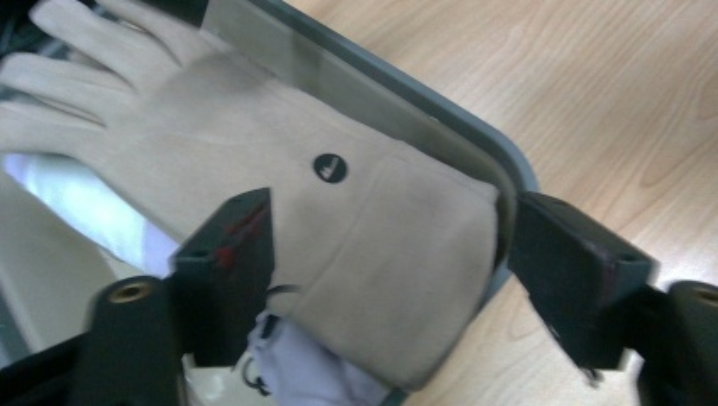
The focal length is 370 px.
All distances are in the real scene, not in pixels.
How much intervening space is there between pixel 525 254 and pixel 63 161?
21.1 cm

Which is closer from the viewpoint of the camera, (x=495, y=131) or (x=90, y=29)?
(x=495, y=131)

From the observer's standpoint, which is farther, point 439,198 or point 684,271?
point 684,271

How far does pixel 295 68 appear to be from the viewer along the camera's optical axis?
227 millimetres

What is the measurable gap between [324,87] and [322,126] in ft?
0.21

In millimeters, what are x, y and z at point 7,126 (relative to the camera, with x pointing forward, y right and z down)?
(161, -155, -34)

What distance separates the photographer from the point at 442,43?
27.5cm

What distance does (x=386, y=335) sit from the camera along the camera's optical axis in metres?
0.13

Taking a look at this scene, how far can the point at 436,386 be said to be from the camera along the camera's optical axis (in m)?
0.19

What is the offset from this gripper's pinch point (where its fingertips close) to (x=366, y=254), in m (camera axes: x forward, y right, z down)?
(0.020, -0.007, 0.011)

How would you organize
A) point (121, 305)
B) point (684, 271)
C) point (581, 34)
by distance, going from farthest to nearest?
point (581, 34), point (684, 271), point (121, 305)

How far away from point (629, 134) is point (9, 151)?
0.33m

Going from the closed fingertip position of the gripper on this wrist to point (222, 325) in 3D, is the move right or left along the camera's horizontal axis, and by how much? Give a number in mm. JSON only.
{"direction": "left", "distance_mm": 36}

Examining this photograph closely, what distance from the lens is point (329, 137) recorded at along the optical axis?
16.0 centimetres

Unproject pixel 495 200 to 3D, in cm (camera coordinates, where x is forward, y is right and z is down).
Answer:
(13.7, 5.1, -0.1)

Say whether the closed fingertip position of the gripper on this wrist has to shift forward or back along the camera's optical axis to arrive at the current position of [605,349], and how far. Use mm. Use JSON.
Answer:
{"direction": "back", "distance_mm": 41}

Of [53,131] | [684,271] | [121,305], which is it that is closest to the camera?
[121,305]

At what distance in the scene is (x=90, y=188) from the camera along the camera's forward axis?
0.573 ft

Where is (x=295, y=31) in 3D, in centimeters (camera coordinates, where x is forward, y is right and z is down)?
(19.8, -3.4, -9.3)

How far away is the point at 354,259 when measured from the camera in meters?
0.13

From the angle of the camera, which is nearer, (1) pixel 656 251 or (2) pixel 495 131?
(2) pixel 495 131

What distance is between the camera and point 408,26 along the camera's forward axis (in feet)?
0.95

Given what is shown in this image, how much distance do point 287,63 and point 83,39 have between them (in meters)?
0.10

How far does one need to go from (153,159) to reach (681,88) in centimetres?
29.8

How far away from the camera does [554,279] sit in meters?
0.08

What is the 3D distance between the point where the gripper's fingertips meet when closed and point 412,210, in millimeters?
27

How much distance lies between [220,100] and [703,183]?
0.26 m
